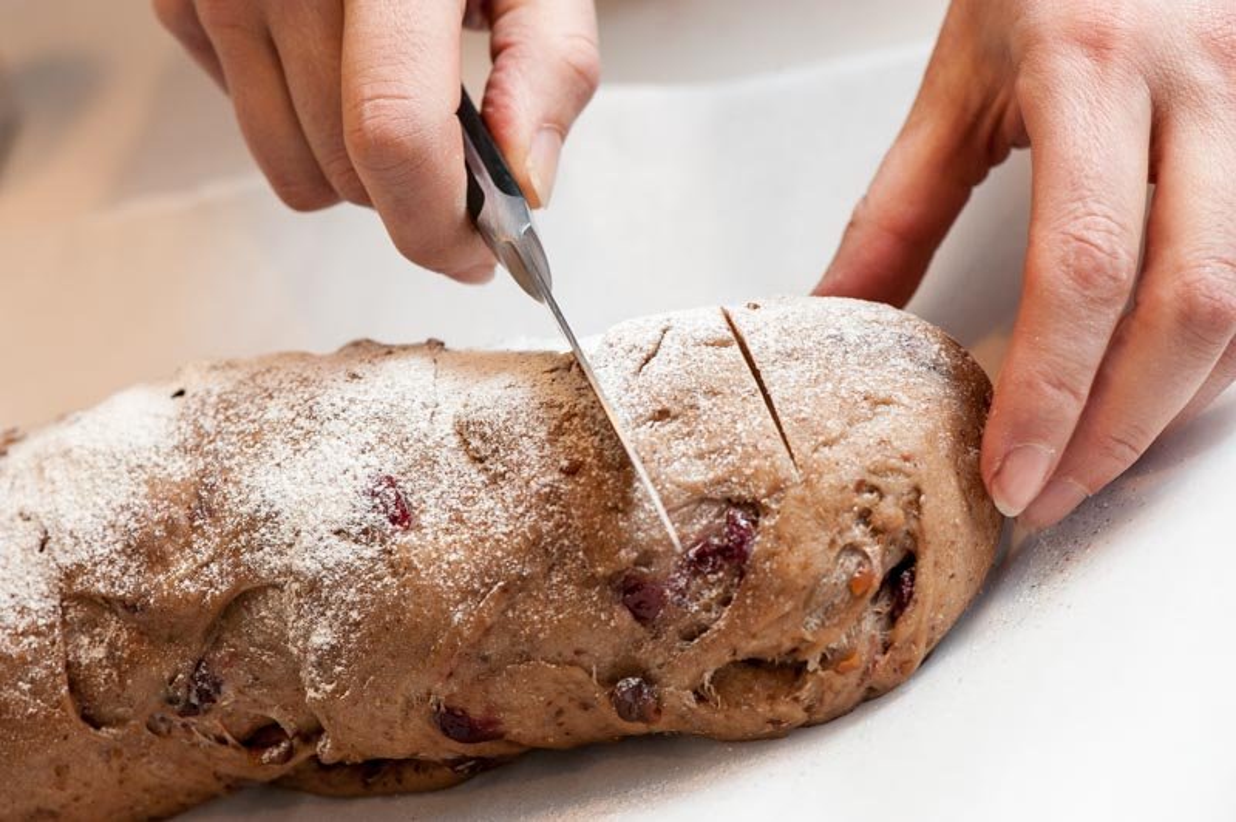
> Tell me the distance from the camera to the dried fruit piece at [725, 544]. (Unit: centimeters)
28.6 centimetres.
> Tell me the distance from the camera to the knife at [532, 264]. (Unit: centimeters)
30.6 centimetres.
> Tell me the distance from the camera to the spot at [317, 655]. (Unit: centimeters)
29.8 centimetres.
